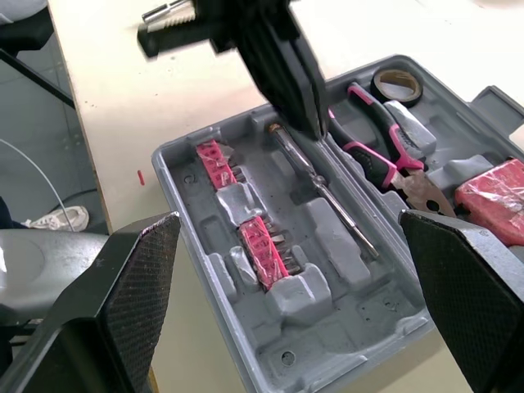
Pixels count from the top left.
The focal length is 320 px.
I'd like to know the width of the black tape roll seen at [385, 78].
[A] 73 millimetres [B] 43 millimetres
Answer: B
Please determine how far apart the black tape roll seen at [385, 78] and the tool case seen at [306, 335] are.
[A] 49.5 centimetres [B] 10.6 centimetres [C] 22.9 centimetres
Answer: C
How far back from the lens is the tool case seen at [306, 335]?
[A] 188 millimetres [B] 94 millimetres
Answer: A
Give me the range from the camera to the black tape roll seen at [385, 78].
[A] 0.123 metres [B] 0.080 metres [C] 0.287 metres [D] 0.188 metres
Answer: C
